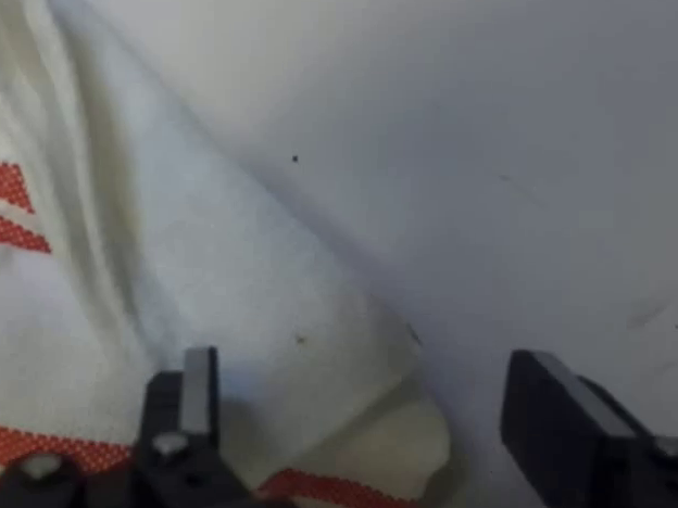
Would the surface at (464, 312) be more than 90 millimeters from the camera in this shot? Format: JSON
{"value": true}
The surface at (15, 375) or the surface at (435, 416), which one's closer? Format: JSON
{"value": "surface at (15, 375)"}
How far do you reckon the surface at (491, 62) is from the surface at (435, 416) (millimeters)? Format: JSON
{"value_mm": 93}
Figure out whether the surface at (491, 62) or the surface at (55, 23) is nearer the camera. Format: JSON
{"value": "surface at (55, 23)"}
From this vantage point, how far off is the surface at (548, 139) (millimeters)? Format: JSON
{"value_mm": 223}
